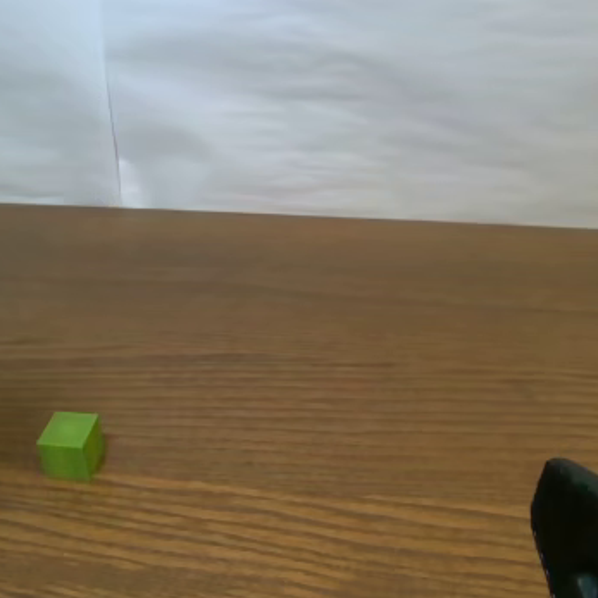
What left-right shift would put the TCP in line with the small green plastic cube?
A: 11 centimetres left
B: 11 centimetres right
A
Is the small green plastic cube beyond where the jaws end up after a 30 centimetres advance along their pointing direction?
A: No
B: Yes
A
